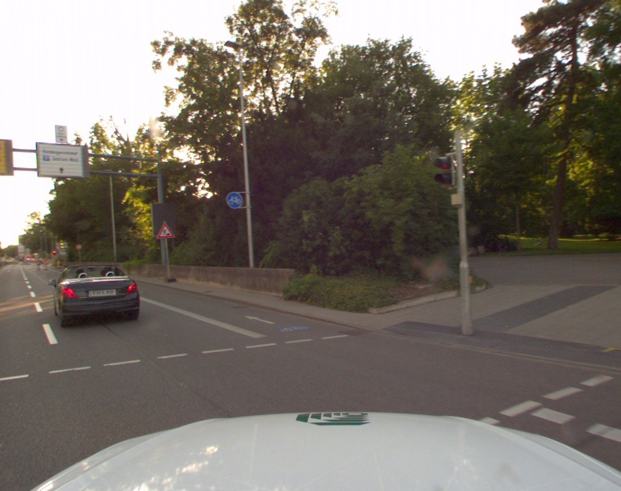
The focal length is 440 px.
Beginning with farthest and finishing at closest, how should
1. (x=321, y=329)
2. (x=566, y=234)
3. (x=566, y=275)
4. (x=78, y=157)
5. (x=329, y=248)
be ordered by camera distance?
1. (x=566, y=234)
2. (x=78, y=157)
3. (x=566, y=275)
4. (x=329, y=248)
5. (x=321, y=329)

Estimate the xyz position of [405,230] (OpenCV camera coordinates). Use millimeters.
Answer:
(2763, -443, 12539)

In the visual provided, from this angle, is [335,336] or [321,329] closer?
[335,336]

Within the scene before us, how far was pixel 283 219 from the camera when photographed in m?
15.0

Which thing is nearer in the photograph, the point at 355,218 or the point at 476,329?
the point at 476,329

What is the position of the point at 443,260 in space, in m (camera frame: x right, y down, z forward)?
(4.04, 0.44, 13.14)

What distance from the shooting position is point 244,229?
17932 millimetres

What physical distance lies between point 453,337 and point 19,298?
18131 mm

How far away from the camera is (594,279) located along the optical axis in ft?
43.3

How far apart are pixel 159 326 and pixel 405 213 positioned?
7245 millimetres

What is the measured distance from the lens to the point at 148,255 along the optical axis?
34.3 m

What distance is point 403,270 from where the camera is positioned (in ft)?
42.5

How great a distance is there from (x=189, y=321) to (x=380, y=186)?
6870 millimetres

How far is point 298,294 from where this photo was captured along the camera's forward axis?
12.1 m

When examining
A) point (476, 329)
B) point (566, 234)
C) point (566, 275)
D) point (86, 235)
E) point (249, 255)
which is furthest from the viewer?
point (566, 234)

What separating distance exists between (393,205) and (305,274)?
12.0 ft

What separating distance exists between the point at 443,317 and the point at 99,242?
4649 cm

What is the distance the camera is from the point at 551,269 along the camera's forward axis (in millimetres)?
17151

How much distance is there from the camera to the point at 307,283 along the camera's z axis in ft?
39.8

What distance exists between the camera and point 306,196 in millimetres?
14387

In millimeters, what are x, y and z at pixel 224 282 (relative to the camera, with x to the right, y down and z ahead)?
(-3258, 1390, 17044)

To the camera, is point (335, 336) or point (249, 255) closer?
point (335, 336)

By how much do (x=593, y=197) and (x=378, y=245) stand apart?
44862 millimetres
